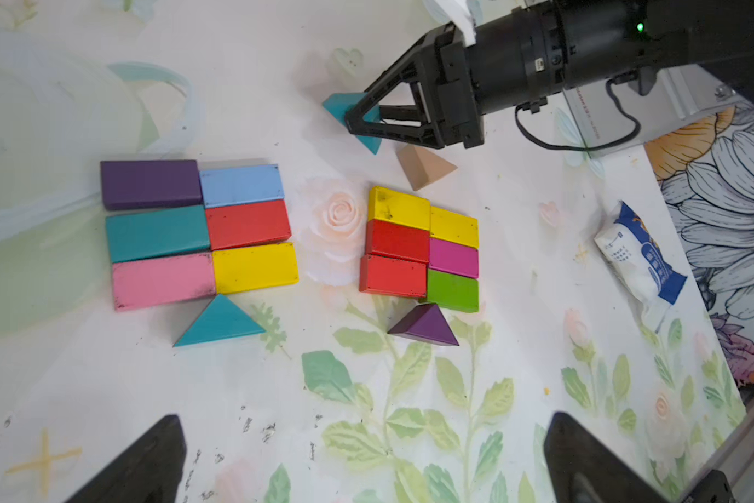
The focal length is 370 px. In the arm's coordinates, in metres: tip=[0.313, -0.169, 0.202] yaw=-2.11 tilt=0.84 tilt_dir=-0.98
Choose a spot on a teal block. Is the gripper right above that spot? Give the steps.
Teal block: at (145, 235)
Where the gripper would land: (252, 374)
Offset right in the image ~ -0.078 m
Offset up in the image ~ 0.085 m
Image right, in the arm's axes = (cos(yaw), sin(yaw)) = (cos(-2.11), sin(-2.11)) = (-0.513, -0.858)
Image up, in the arm's axes = (-sin(yaw), cos(yaw)) = (0.858, -0.513)
Move = offset right * image right + offset up * image up = -0.078 * (-0.513, -0.858) + 0.085 * (0.858, -0.513) = (0.113, 0.023) m
Goal = tip + move = (0.313, -0.169) + (0.113, 0.023) = (0.426, -0.146) m
Length of the move = sqrt(0.113**2 + 0.023**2) = 0.115 m
Lined up (within 0.02 m)? 0.115 >= 0.02, so no
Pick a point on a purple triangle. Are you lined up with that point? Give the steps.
Purple triangle: at (422, 324)
Where the gripper would land: (252, 374)
Offset right in the image ~ 0.130 m
Offset up in the image ~ 0.034 m
Image right, in the arm's axes = (cos(yaw), sin(yaw)) = (cos(-2.11), sin(-2.11)) = (-0.513, -0.858)
Image up, in the arm's axes = (-sin(yaw), cos(yaw)) = (0.858, -0.513)
Move = offset right * image right + offset up * image up = 0.130 * (-0.513, -0.858) + 0.034 * (0.858, -0.513) = (-0.038, -0.129) m
Goal = tip + move = (0.313, -0.169) + (-0.038, -0.129) = (0.275, -0.298) m
Length of the move = sqrt((-0.038)**2 + (-0.129)**2) = 0.134 m
Lined up (within 0.02 m)? 0.134 >= 0.02, so no
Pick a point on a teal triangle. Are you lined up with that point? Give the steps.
Teal triangle: at (222, 322)
Where the gripper would land: (252, 374)
Offset right in the image ~ -0.027 m
Offset up in the image ~ 0.033 m
Image right, in the arm's axes = (cos(yaw), sin(yaw)) = (cos(-2.11), sin(-2.11)) = (-0.513, -0.858)
Image up, in the arm's axes = (-sin(yaw), cos(yaw)) = (0.858, -0.513)
Move = offset right * image right + offset up * image up = -0.027 * (-0.513, -0.858) + 0.033 * (0.858, -0.513) = (0.042, 0.006) m
Goal = tip + move = (0.313, -0.169) + (0.042, 0.006) = (0.355, -0.163) m
Length of the move = sqrt(0.042**2 + 0.006**2) = 0.042 m
Lined up (within 0.02 m)? 0.042 >= 0.02, so no
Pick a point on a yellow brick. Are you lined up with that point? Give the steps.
Yellow brick: at (258, 267)
Where the gripper would land: (252, 374)
Offset right in the image ~ -0.004 m
Offset up in the image ~ 0.071 m
Image right, in the arm's axes = (cos(yaw), sin(yaw)) = (cos(-2.11), sin(-2.11)) = (-0.513, -0.858)
Image up, in the arm's axes = (-sin(yaw), cos(yaw)) = (0.858, -0.513)
Move = offset right * image right + offset up * image up = -0.004 * (-0.513, -0.858) + 0.071 * (0.858, -0.513) = (0.063, -0.033) m
Goal = tip + move = (0.313, -0.169) + (0.063, -0.033) = (0.376, -0.202) m
Length of the move = sqrt(0.063**2 + (-0.033)**2) = 0.071 m
Lined up (within 0.02 m)? 0.071 >= 0.02, so no
